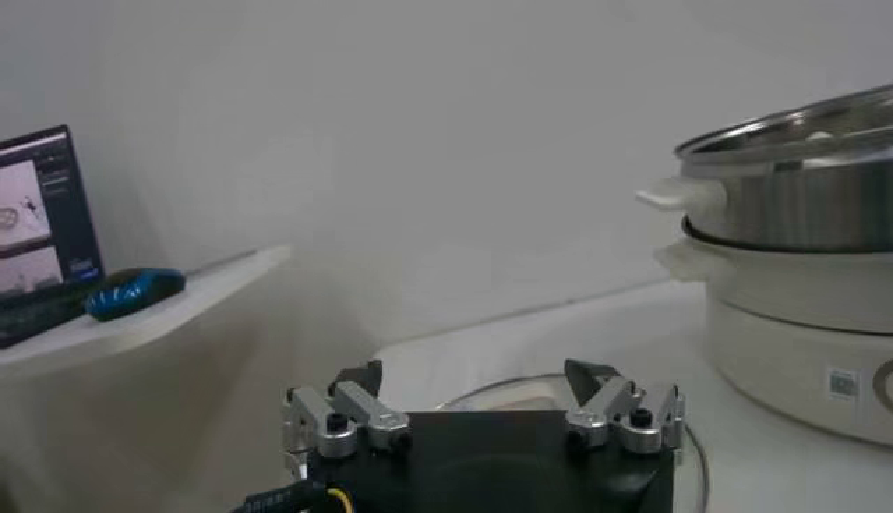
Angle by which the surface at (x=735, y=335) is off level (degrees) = 89
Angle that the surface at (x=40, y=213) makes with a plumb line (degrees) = 12
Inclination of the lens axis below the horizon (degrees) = 12
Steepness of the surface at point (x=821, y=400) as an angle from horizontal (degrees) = 90
